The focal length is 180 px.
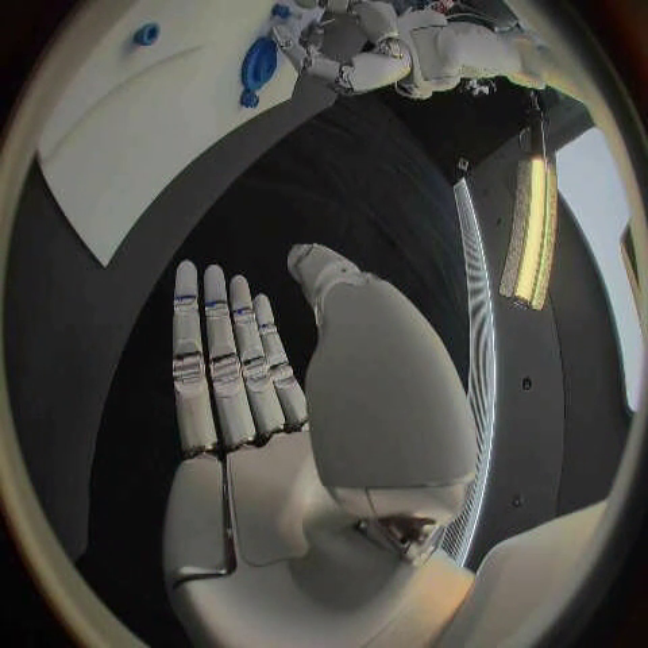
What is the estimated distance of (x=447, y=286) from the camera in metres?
1.286

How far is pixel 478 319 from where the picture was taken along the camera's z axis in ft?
4.905

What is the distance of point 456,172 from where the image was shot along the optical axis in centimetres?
196.4

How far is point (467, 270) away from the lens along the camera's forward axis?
5.603 feet

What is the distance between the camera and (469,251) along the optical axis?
1764 millimetres

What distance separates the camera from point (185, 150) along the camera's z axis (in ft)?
0.433
